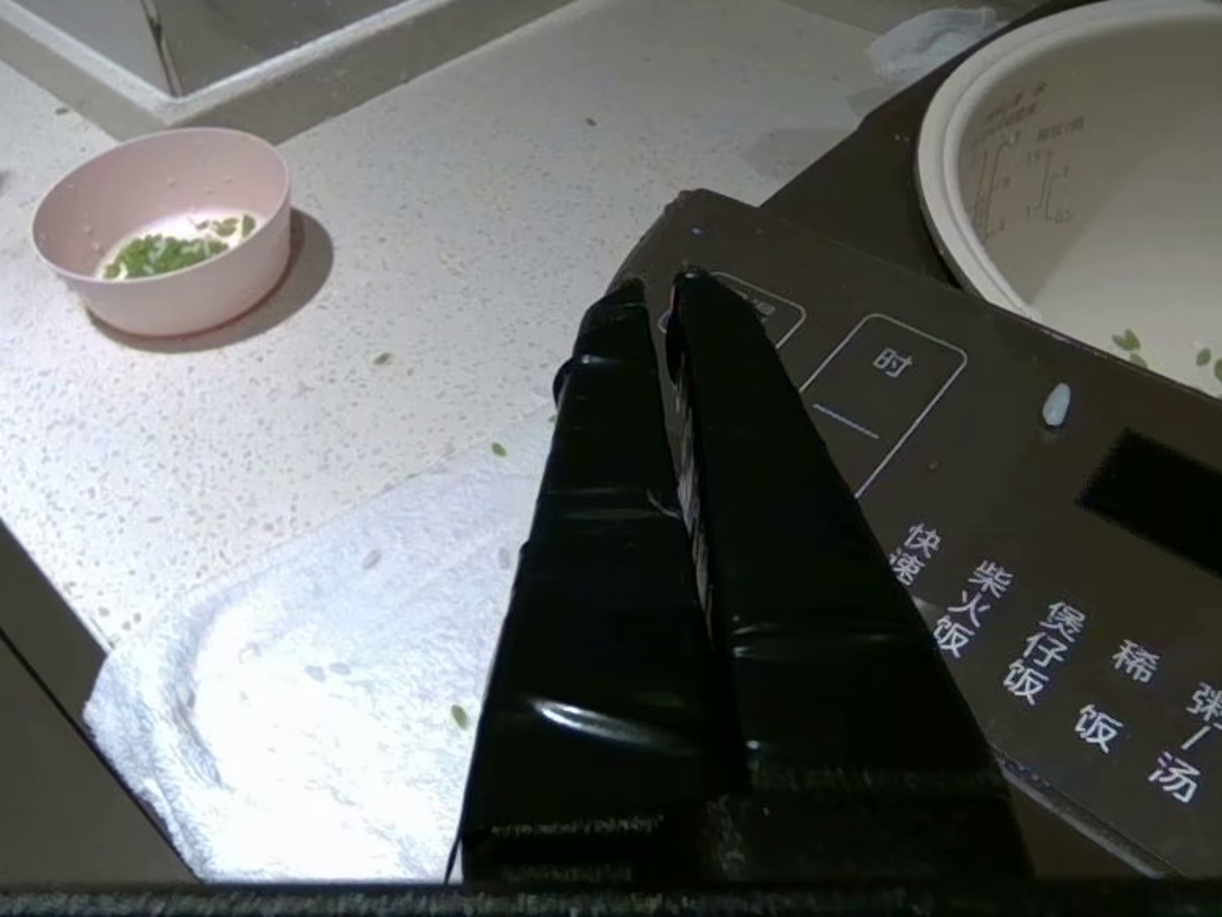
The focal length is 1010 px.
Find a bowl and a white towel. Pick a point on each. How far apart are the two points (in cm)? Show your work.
Bowl: at (169, 180), depth ≈ 51.9 cm
White towel: at (272, 725), depth ≈ 32.5 cm
Gap in the image plane ≈ 24.1 cm
Depth gap = 51.9 − 32.5 = 19.4 cm
Total distance = √(gap in the image plane² + depth gap²) = √(24.1² + 19.4²) = 30.9 cm
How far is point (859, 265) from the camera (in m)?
0.183
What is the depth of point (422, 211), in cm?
53.9
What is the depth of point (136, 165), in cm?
50.9
